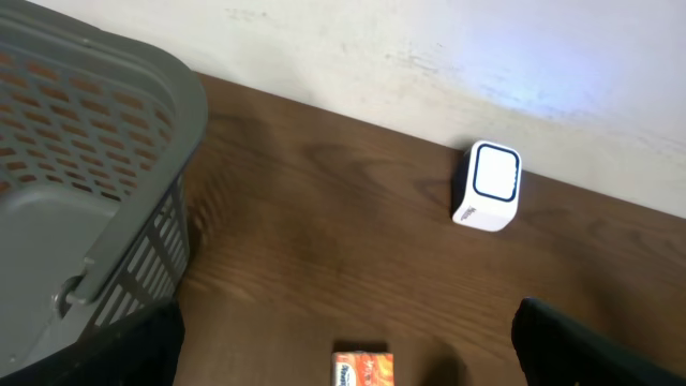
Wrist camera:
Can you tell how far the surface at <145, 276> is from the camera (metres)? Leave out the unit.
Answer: 0.294
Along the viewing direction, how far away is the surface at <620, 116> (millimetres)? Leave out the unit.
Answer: 529
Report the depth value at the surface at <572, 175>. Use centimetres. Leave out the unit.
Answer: 65.5
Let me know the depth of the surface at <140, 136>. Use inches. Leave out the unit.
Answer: 13.4
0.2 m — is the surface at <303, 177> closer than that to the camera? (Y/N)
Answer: N.
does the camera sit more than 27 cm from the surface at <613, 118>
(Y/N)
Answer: Y.
